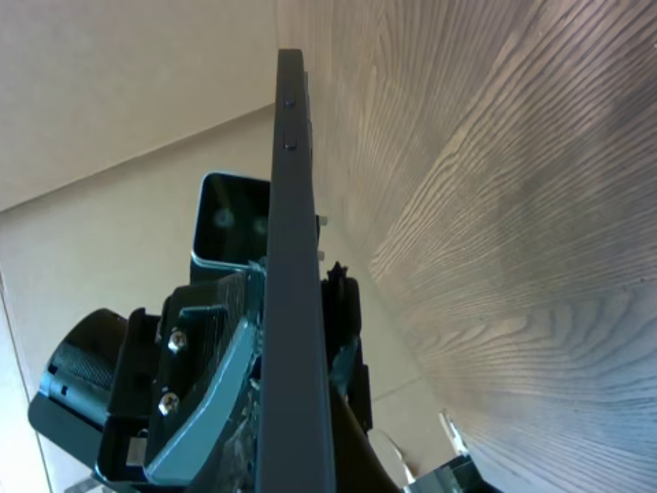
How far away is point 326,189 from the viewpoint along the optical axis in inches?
34.61

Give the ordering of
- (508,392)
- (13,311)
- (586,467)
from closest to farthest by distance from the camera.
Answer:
1. (586,467)
2. (508,392)
3. (13,311)

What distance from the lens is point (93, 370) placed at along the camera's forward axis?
220mm

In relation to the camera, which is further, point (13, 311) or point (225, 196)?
point (13, 311)

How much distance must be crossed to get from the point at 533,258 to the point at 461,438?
21.89 inches

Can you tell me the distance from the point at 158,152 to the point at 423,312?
0.60m

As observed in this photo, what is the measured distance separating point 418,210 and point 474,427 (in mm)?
390

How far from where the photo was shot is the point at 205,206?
7.82 inches

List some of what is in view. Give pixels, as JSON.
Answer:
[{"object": "phone", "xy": [290, 274]}]

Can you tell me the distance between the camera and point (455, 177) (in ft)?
1.34

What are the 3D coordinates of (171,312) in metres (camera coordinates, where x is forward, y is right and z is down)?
(0.159, -0.057, 0.024)

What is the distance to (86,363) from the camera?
22.1 centimetres

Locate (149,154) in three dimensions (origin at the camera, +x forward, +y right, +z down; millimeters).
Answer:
(866, -356, -184)

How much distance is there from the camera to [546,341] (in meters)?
0.39

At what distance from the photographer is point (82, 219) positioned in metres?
0.88

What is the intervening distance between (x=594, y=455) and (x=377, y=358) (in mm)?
499

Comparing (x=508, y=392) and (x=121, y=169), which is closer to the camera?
(x=508, y=392)

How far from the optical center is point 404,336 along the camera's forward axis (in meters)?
0.84
